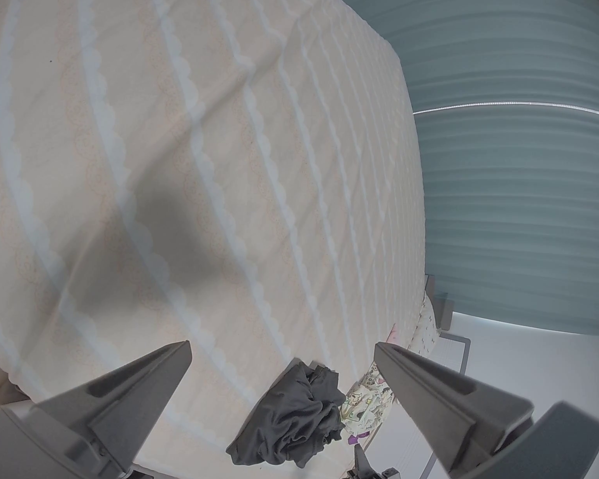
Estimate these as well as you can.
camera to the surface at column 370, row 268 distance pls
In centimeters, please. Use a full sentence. The distance between the lens and the surface at column 370, row 268 is 46.5 cm.
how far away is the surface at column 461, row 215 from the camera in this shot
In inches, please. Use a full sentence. The surface at column 461, row 215 appears at a camera distance of 49.4 in.
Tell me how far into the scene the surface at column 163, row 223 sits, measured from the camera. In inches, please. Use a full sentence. The surface at column 163, row 223 is at a depth of 5.4 in.
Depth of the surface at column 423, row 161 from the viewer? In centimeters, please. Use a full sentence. The z-distance from the camera to the surface at column 423, row 161 is 125.9 cm.
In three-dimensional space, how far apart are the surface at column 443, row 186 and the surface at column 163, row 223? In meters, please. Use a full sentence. Measured point to point, the surface at column 443, row 186 and the surface at column 163, row 223 are 1.621 m apart.
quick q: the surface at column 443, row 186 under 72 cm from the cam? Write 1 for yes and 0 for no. 0
